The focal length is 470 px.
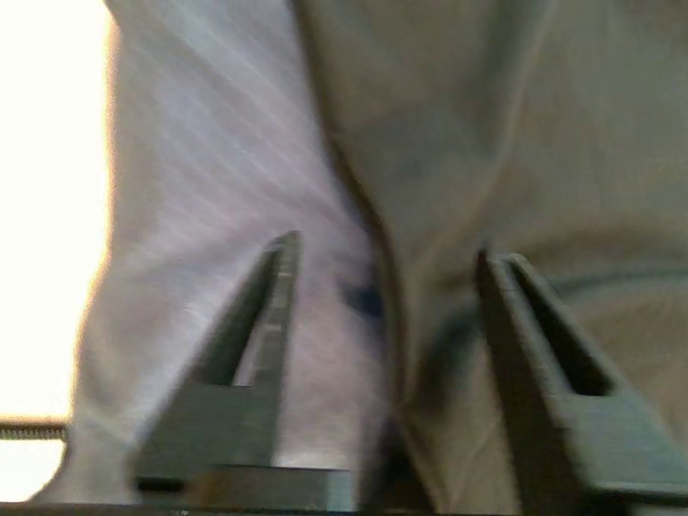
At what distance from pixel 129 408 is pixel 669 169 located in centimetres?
21.7

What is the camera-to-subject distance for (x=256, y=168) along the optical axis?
15.5cm

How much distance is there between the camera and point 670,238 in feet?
0.58

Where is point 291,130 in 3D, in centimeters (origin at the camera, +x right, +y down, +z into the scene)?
(-1.7, -4.1, 15.1)

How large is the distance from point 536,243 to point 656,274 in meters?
0.06

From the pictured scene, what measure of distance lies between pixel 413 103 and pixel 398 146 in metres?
0.02

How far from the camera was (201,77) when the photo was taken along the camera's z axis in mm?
154

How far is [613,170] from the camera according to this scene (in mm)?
168

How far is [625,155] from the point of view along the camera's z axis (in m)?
0.17

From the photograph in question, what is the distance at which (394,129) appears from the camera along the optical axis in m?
0.14

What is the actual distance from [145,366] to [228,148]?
7.9 centimetres

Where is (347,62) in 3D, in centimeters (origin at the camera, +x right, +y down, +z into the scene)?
(0.1, -5.7, 13.7)

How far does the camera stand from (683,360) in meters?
0.18

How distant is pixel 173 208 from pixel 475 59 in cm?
11.0

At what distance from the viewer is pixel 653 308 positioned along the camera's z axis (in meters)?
0.17

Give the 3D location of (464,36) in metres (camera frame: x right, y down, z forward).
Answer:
(0.038, -0.070, 0.147)

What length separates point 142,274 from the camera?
0.16 metres

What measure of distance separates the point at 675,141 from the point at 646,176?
20 millimetres
